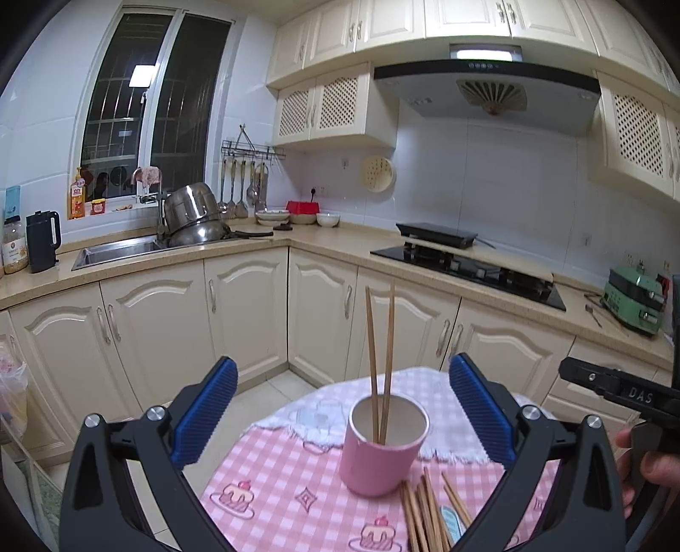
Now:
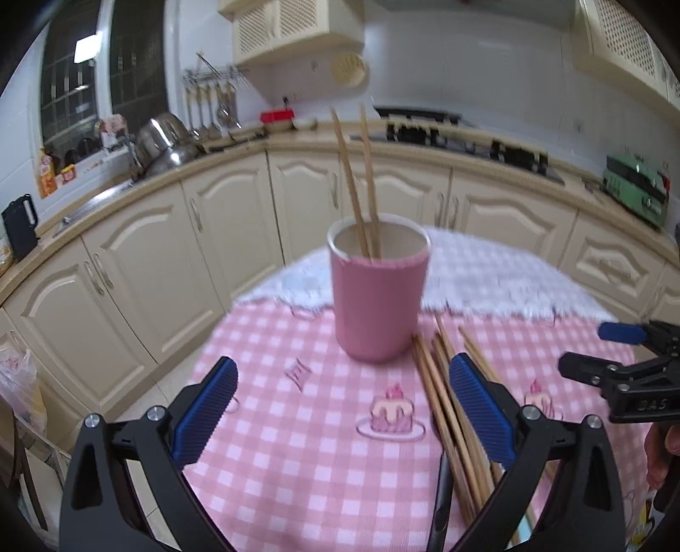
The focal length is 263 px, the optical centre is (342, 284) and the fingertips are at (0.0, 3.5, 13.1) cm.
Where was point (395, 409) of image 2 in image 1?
[380, 533]
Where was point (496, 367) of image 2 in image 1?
[467, 504]
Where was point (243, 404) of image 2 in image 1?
[258, 515]
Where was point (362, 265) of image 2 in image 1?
[373, 446]
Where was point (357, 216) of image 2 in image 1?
[373, 385]
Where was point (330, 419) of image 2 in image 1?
[329, 536]
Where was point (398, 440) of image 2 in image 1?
out of view
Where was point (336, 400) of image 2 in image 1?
[335, 523]
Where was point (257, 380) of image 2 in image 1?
[270, 499]
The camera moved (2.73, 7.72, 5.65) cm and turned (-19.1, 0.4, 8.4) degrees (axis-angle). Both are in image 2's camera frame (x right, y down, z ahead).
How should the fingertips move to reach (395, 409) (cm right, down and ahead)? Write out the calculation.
Match in image 1: (380, 533)
Lens distortion: too large to triangulate
Depth by eye ≈ 19.5 cm
Right of the camera ≈ 4.3 cm
Down from the camera ≈ 10.3 cm
Offset = (right, down, depth) - fingertips = (4.3, 10.3, 19.5) - (0.0, 3.5, 13.1) = (4.3, 6.8, 6.4) cm
Would closing now pinch that exact spot? no
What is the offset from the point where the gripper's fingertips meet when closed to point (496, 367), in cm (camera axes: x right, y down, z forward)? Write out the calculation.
Match in image 1: (467, 504)
Lens distortion: too large to triangulate
Depth by eye ≈ 21.6 cm
Right of the camera ≈ 15.1 cm
Down from the camera ≈ 8.1 cm
Offset = (right, down, depth) - fingertips = (15.1, 8.1, 21.6) - (0.0, 3.5, 13.1) = (15.1, 4.6, 8.5) cm
Would closing now pinch that exact spot? no
